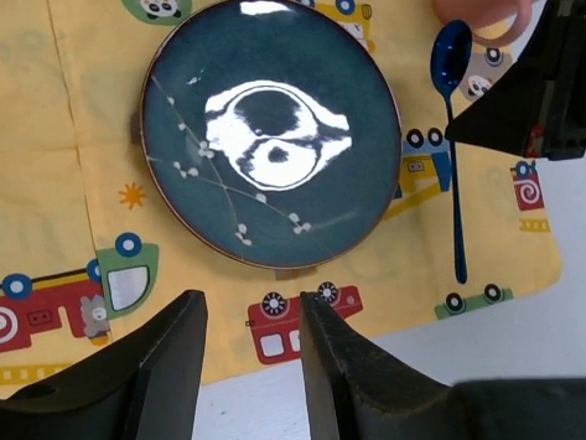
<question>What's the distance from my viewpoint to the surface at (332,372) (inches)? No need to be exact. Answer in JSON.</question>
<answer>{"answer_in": 3}</answer>
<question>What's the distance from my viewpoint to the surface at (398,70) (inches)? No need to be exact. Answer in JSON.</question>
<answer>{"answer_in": 18}</answer>
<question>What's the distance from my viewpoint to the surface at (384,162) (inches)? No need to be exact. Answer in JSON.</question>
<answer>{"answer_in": 16}</answer>
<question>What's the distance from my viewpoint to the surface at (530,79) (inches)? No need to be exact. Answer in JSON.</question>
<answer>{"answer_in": 13}</answer>
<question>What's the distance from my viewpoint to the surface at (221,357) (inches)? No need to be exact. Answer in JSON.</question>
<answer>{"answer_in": 14}</answer>
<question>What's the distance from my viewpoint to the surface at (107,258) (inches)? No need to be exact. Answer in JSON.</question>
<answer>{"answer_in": 13}</answer>
